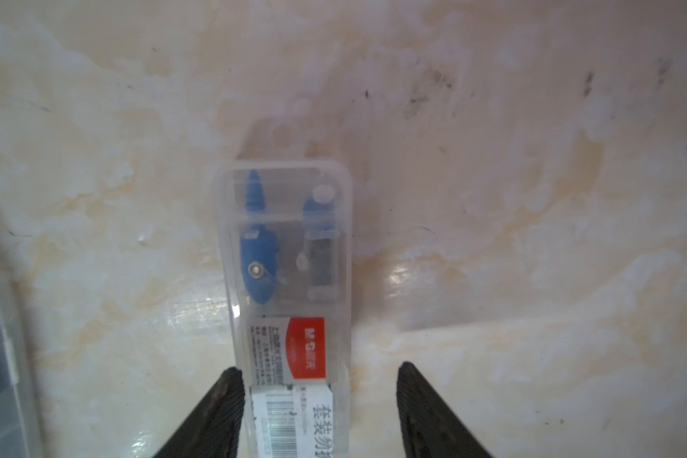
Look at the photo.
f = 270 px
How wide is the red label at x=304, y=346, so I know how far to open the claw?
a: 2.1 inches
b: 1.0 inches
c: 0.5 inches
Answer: c: 0.5 inches
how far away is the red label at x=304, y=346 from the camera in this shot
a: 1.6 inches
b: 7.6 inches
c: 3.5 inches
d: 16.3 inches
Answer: c: 3.5 inches
